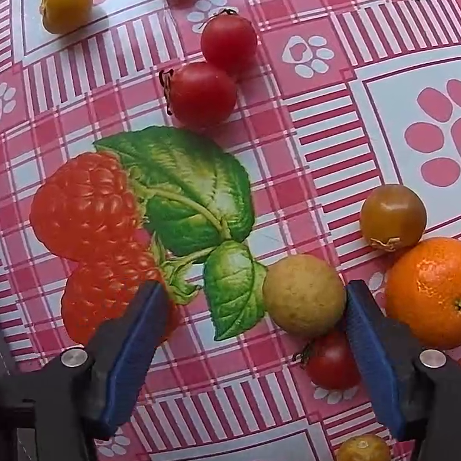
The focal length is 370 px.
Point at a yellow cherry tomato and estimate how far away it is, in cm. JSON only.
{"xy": [362, 459], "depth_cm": 10.5}
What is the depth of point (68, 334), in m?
0.12
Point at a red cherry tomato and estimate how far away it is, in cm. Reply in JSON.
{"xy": [201, 91], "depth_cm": 11.1}
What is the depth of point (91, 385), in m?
0.07
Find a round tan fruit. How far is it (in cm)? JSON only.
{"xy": [302, 294], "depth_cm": 10.4}
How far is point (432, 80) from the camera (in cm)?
13.0
